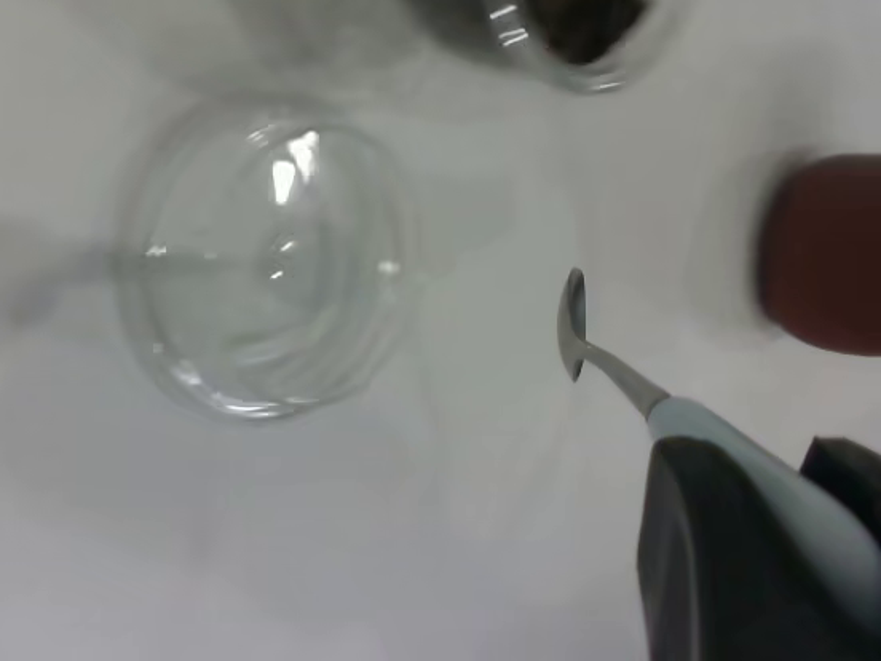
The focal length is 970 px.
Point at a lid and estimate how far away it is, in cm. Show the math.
Position in the image: (265, 277)
Edge pixels: (261, 418), (271, 106)
Size in the image = sqrt((271 - 261)^2 + (418 - 106)^2) = 312 px
Physical size: about 8.8 cm
Distance from the camera = focal length * physical size / size in the image = 970 * 8.8 / 312 = 27.4 cm
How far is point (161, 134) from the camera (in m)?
0.24
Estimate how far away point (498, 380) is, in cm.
34.8
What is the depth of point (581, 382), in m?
0.38
